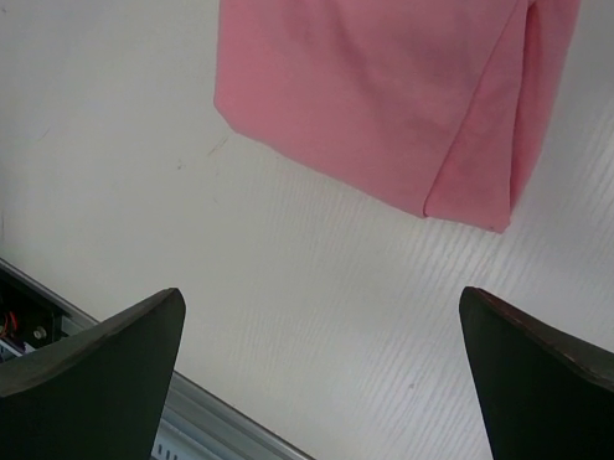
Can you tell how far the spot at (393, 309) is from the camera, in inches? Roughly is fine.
roughly 13 inches
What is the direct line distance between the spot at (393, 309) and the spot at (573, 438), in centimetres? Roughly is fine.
roughly 26 centimetres
